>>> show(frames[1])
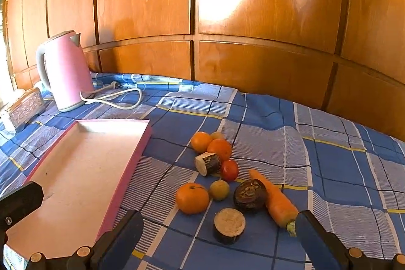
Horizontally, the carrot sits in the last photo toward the right.
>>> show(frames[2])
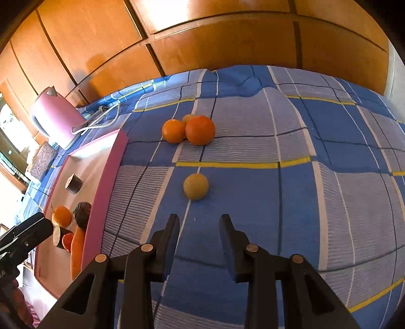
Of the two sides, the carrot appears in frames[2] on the left.
